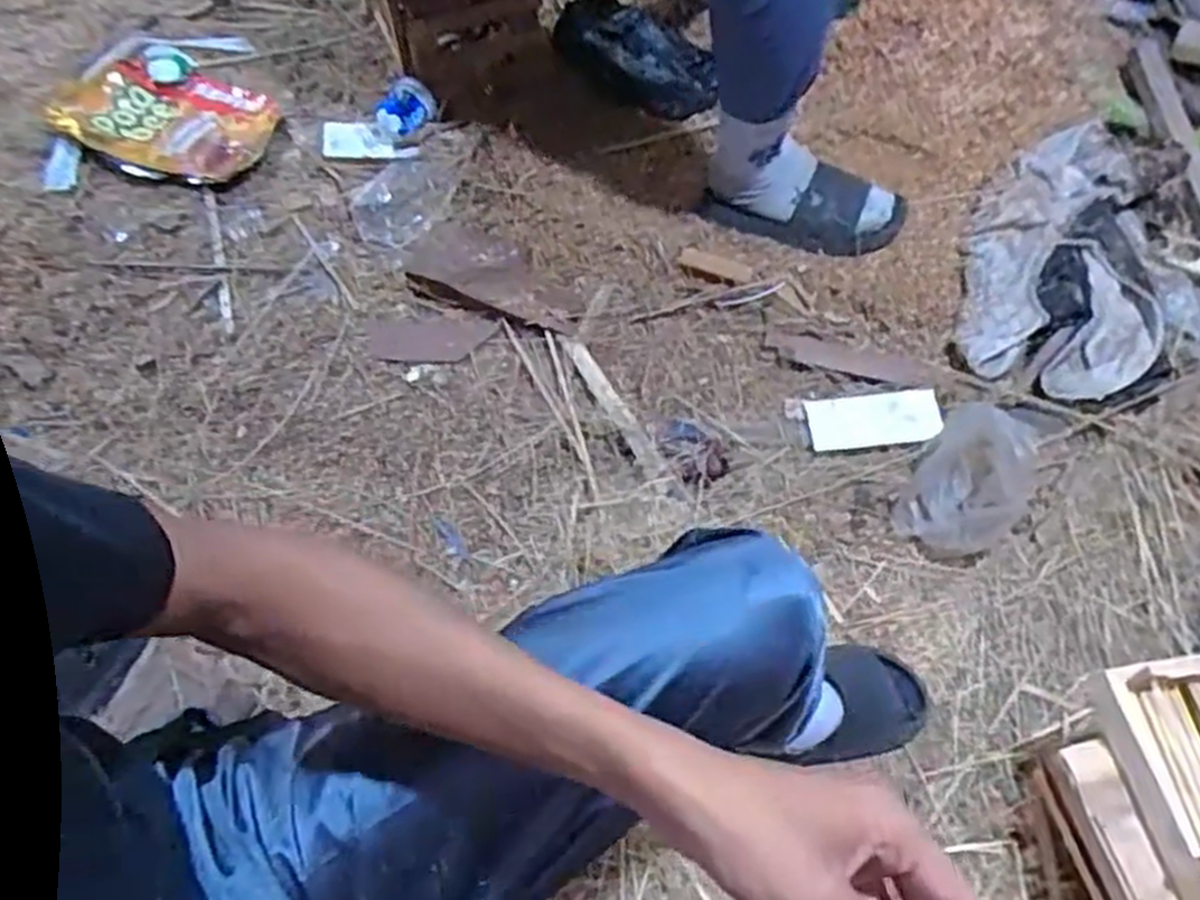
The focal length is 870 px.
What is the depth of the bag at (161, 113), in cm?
123.7
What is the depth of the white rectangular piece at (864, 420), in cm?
110.1
